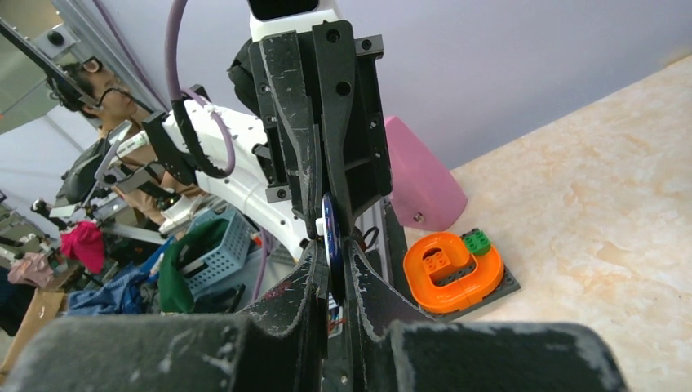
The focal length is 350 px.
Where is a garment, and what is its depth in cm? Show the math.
Pixel: (82, 247)
Edges: (68, 232), (104, 255)
Apparent size = √((104 − 68)² + (255 − 232)²) = 43 px
Actual size ≈ 29.0 cm
Depth = focal length × actual size / apparent size = 350 × 29.0 / 43 = 236.0 cm
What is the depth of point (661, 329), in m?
0.329
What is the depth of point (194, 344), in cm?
3.2
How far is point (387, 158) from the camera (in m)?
0.212
